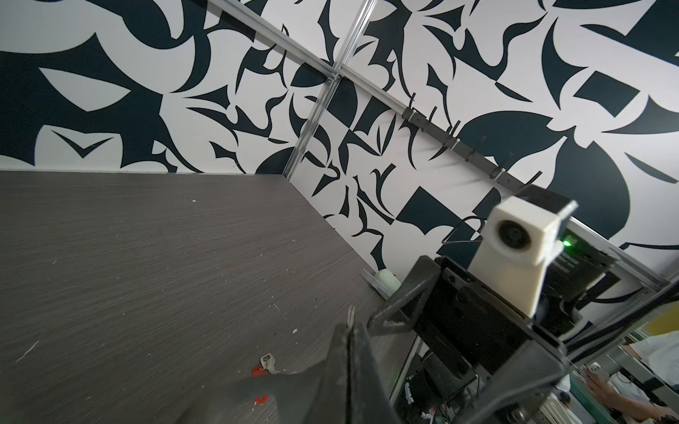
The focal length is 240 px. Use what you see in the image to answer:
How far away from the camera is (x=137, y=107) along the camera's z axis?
1.700 feet

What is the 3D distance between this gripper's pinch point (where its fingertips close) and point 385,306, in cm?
7.7

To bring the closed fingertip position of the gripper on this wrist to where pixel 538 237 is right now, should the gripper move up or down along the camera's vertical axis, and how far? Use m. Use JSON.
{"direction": "up", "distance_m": 0.032}

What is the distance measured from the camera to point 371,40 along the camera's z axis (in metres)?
0.814

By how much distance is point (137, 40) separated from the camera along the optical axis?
457mm

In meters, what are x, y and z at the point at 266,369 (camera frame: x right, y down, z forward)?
(-0.134, 0.255, 0.386)

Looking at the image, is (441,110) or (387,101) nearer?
(441,110)

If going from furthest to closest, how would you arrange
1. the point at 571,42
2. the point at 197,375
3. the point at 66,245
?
the point at 571,42 → the point at 66,245 → the point at 197,375

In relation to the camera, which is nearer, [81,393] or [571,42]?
[81,393]

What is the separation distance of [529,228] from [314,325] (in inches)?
18.28

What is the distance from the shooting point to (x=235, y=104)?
680 mm

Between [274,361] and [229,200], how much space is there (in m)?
0.430

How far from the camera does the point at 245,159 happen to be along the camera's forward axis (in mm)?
824

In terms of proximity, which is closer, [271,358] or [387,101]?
[271,358]

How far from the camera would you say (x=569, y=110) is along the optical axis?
580 millimetres

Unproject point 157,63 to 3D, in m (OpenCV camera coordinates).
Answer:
(-0.404, -0.276, 0.500)

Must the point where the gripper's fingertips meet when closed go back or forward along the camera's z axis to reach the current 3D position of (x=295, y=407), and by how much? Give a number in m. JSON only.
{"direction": "back", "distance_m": 0.035}

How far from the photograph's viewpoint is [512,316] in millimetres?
164

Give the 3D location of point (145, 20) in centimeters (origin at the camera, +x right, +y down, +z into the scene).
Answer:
(-38.7, -32.3, 44.9)

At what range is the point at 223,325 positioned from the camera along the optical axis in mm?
404

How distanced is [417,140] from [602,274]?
0.627 meters

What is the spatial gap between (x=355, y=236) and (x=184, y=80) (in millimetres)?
665

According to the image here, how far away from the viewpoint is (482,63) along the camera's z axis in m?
0.661

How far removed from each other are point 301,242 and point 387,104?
502 millimetres

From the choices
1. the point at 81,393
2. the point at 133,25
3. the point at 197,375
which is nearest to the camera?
the point at 81,393

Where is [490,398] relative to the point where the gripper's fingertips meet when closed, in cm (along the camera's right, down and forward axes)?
(7.6, 4.6, 3.1)

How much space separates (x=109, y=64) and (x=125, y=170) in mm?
225
